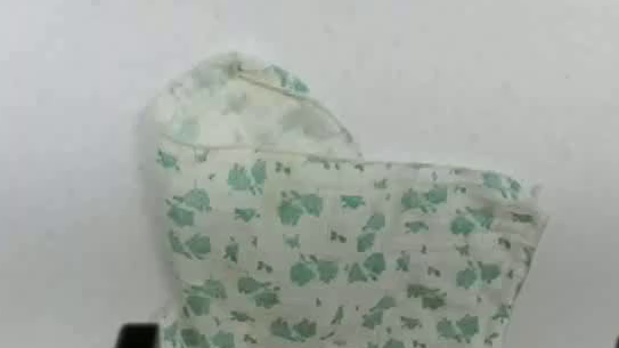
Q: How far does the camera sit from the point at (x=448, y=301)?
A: The point at (x=448, y=301) has a depth from the camera of 51 centimeters.
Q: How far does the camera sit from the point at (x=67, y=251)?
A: The point at (x=67, y=251) has a depth from the camera of 45 centimeters.
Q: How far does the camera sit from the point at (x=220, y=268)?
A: The point at (x=220, y=268) has a depth from the camera of 45 centimeters.
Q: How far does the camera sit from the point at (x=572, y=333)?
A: The point at (x=572, y=333) has a depth from the camera of 55 centimeters.
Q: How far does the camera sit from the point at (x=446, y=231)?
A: The point at (x=446, y=231) has a depth from the camera of 49 centimeters.
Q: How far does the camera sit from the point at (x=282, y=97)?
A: The point at (x=282, y=97) has a depth from the camera of 43 centimeters.
